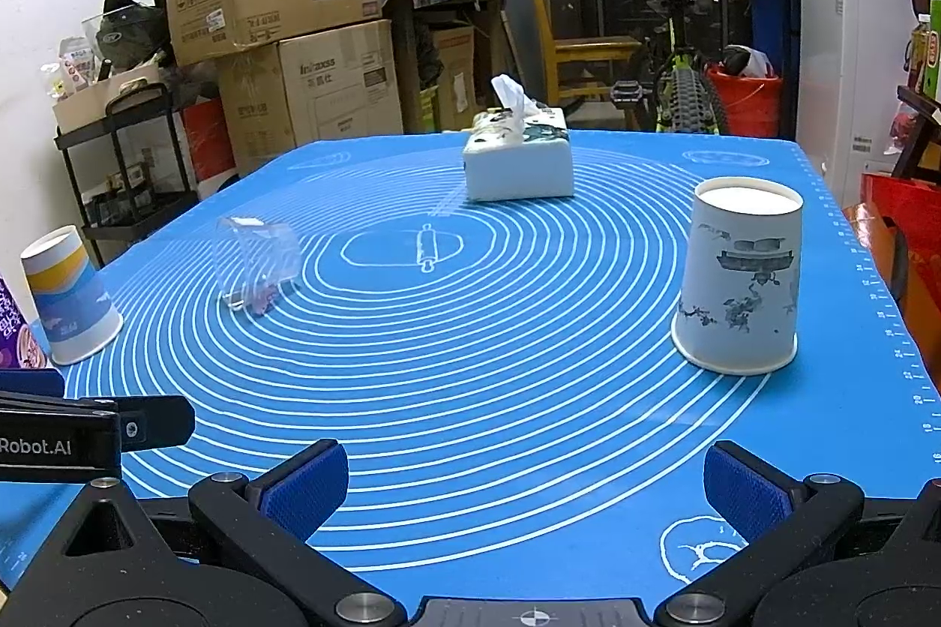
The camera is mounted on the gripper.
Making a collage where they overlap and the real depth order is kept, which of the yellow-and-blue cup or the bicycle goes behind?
the bicycle

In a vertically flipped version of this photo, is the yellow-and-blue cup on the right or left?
left

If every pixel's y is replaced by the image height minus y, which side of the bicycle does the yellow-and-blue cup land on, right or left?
left

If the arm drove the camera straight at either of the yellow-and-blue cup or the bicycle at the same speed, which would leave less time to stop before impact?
the yellow-and-blue cup

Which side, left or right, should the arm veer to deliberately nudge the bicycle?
right

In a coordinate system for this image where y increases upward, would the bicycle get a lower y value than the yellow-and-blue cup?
no

